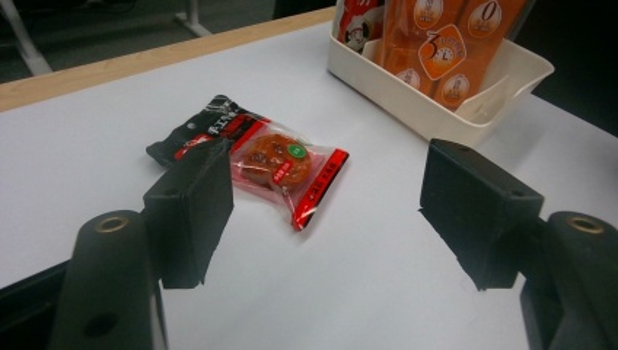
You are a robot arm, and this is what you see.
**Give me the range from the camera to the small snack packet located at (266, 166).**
27.0 cm

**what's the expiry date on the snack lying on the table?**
Can't tell from this photo.

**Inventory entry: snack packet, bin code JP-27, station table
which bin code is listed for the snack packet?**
The listed bin code is JP-27.

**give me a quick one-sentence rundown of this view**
An open black two-jaw gripper faces a white table with a red and black snack packet lying on it and a cream tray of orange and red packaging behind.

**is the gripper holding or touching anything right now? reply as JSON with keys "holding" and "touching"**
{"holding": null, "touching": null}

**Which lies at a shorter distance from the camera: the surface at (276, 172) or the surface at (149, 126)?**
The surface at (276, 172)

